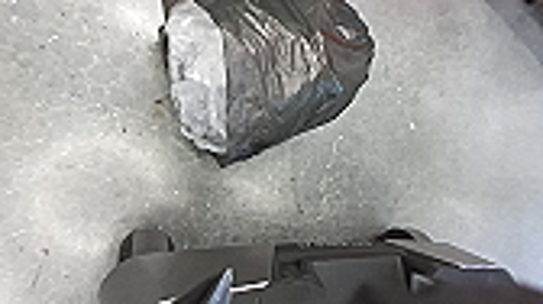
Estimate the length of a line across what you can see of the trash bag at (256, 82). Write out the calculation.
Actual size ≈ 33.3 cm
Opposite edges: (169, 82), (363, 82)
Size in pixels = 363 − 169 = 194 px
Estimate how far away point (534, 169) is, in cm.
118.4
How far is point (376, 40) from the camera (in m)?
0.825
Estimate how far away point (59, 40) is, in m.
0.494
